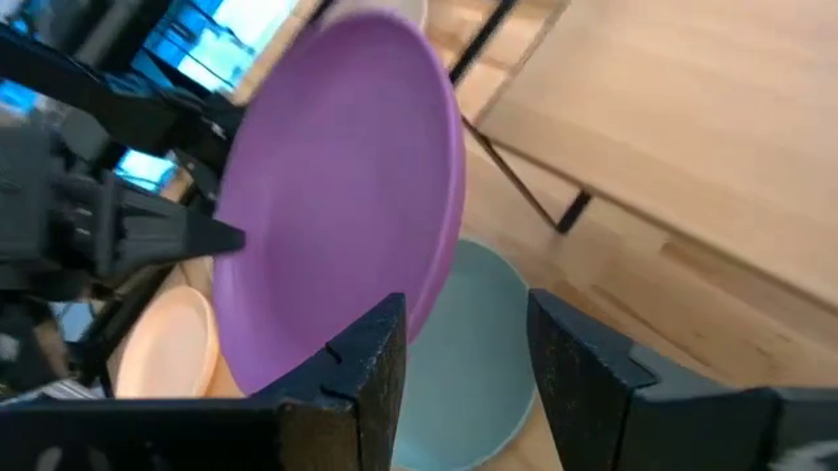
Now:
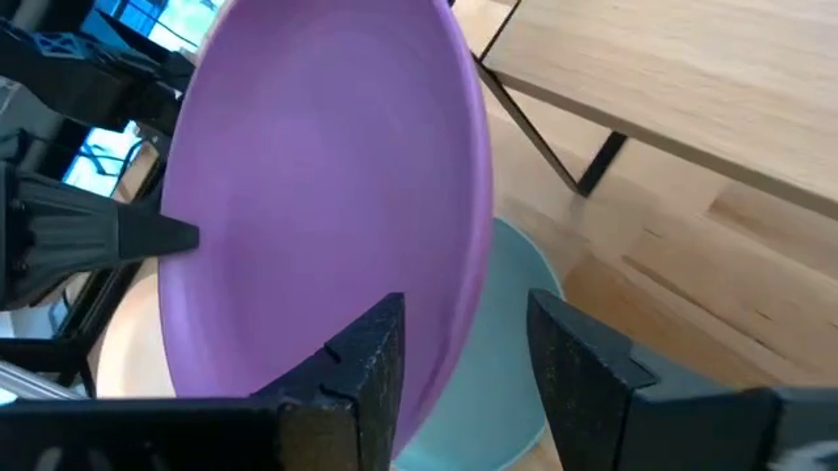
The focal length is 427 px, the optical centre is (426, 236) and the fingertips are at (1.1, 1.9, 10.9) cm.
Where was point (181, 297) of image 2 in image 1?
[231, 290]
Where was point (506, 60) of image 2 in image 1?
[495, 129]
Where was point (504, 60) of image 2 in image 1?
[494, 128]
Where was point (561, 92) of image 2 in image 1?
[538, 156]
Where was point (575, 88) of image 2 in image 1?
[551, 155]
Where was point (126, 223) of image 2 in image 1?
[191, 224]
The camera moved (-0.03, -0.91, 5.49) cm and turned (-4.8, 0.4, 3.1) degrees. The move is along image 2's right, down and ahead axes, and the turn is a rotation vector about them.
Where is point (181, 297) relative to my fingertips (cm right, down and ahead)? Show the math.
Match in image 1: (231, 290)
Lens distortion: small
With the camera's turn undone = (231, 290) rotated by (4.8, -0.4, -3.1) degrees = (231, 265)
Parallax in x = 231 - 181 = 50 px
Pixels from centre = 231 - 426 = -195 px
Depth = (focal length · move right - pixels from centre · move ahead) / parallax = (427 · (-0.03) - (-195) · 5.49) / 50 = (-12.81 - (-1070.55)) / 50 = 1057.74 / 50 = 21.2 cm
Right of the camera ≈ -12.3 cm
Down from the camera ≈ 3.1 cm
Offset = (right, down, depth) - fingertips = (-12.3, 3.1, 21.2) - (1.1, 1.9, 10.9) = (-13.4, 1.2, 10.3) cm
Between the fingers? no
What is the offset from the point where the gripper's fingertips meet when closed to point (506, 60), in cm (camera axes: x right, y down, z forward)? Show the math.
Match in image 1: (495, 129)
Lens distortion: small
With the camera's turn undone = (495, 129) rotated by (4.8, -0.4, -3.1) degrees = (487, 87)
Parallax in y = 87 - 60 = 27 px
Pixels from centre = 87 - 236 = -149 px
Depth = (focal length · move down - pixels from centre · move ahead) / parallax = (427 · (-0.91) - (-149) · 5.49) / 27 = (-388.57 - (-818.01)) / 27 = 429.44 / 27 = 15.9 cm
Right of the camera = (x - centre x) · depth / focal length = (506 - 426) · 15.9 / 427 = 3.0 cm
Down from the camera = (y - centre y) · depth / focal length = (60 - 236) · 15.9 / 427 = -6.6 cm
Offset = (right, down, depth) - fingertips = (3.0, -6.6, 15.9) - (1.1, 1.9, 10.9) = (1.9, -8.5, 5.0) cm
Between the fingers? no
